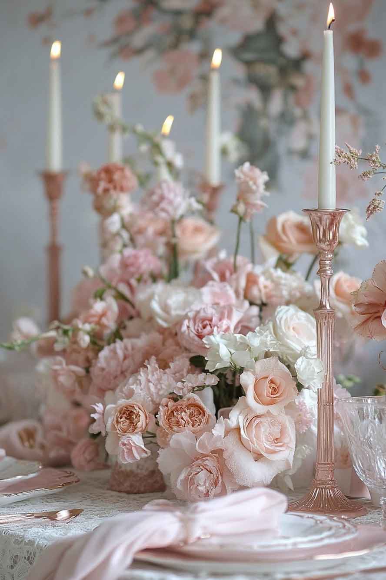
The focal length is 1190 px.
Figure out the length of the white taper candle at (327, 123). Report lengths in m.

I'd say 0.24 m.

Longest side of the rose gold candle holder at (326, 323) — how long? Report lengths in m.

Roughly 0.36 m.

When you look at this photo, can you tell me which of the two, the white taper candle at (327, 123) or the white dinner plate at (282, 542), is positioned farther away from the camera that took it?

The white taper candle is the farther one.

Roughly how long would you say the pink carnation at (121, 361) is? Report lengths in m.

0.12 m or so.

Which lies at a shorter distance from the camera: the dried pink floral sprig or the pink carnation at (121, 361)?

The dried pink floral sprig, by the look of it.

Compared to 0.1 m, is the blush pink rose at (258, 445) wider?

no

